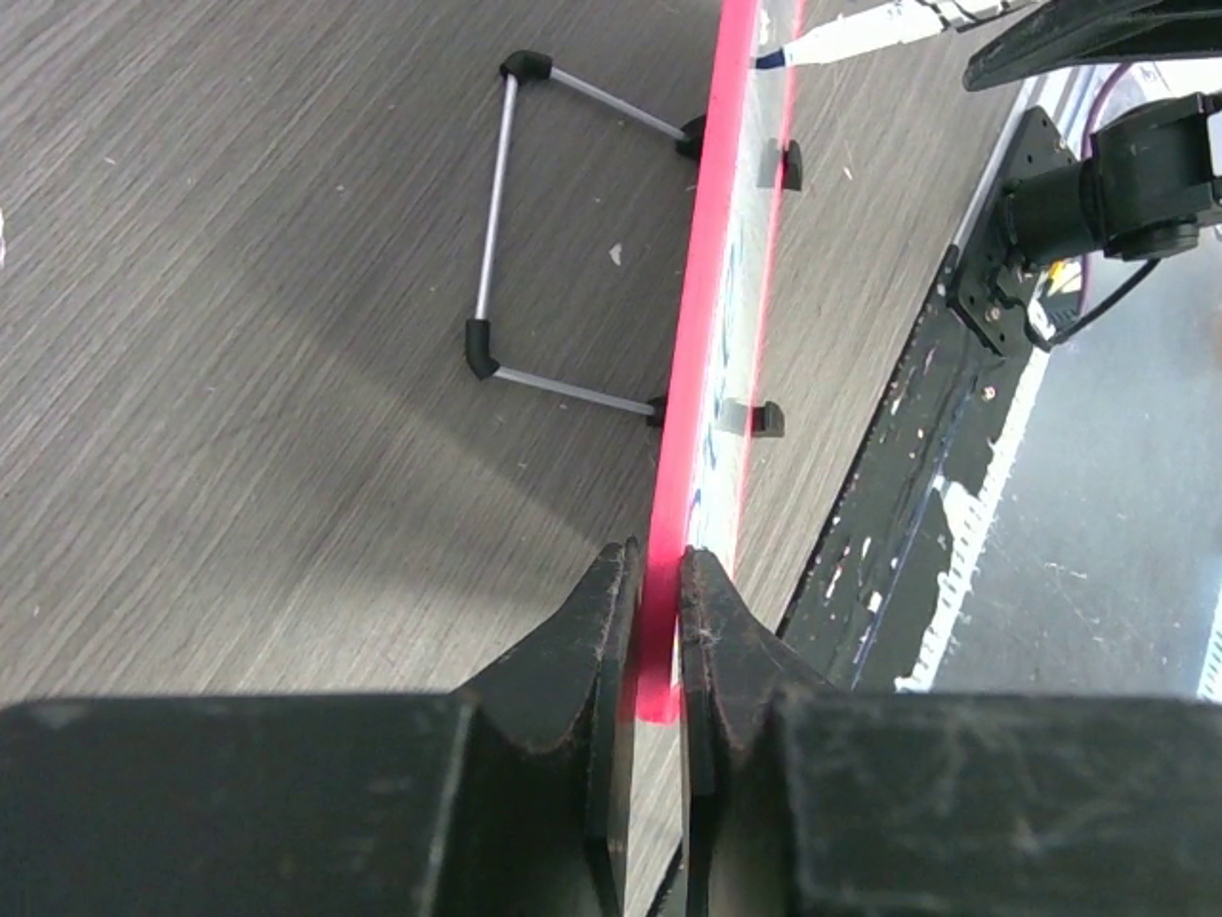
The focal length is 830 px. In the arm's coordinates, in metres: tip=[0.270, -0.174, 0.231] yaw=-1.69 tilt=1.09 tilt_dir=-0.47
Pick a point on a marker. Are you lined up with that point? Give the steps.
Marker: pixel (820, 46)
Going straight down, the gripper lands at: (359, 557)
Offset right in the picture ≈ 0.046 m
Offset up in the picture ≈ 0.116 m
Picture right, in the arm's axes = (cos(yaw), sin(yaw)) = (cos(-1.69), sin(-1.69)) = (-0.119, -0.993)
Picture up, in the arm's axes = (-sin(yaw), cos(yaw)) = (0.993, -0.119)
Move = offset right * picture right + offset up * picture up = 0.046 * (-0.119, -0.993) + 0.116 * (0.993, -0.119) = (0.110, -0.059) m
New position = tip + move = (0.270, -0.174) + (0.110, -0.059) = (0.380, -0.233) m
Distance to move = sqrt(0.110^2 + (-0.059)^2) = 0.125 m
Lined up (within 0.02 m)? 0.125 >= 0.02, so no
